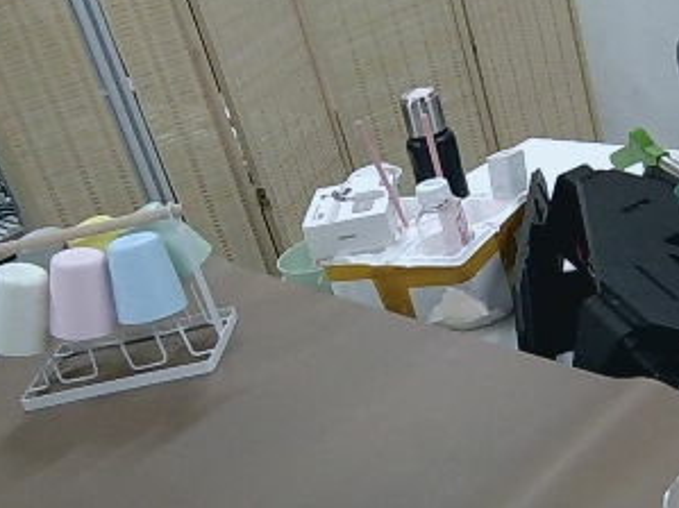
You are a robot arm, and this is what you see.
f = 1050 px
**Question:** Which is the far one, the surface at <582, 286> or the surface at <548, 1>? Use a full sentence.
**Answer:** Measured from the camera, the farther of the surface at <582, 286> and the surface at <548, 1> is the surface at <548, 1>.

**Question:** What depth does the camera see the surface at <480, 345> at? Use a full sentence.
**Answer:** Relative to the camera, the surface at <480, 345> sits at a depth of 1045 millimetres.

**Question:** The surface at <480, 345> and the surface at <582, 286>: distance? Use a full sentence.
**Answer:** The vector from the surface at <480, 345> to the surface at <582, 286> has a length of 121 millimetres.

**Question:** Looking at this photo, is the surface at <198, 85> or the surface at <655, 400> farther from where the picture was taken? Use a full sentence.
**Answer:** From the camera's viewpoint, the farther of the surface at <198, 85> and the surface at <655, 400> is the surface at <198, 85>.

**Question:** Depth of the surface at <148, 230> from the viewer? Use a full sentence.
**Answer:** The depth of the surface at <148, 230> is 1185 millimetres.

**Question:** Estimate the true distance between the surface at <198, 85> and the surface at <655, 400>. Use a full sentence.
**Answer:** Going straight from the surface at <198, 85> to the surface at <655, 400> covers 1285 millimetres.

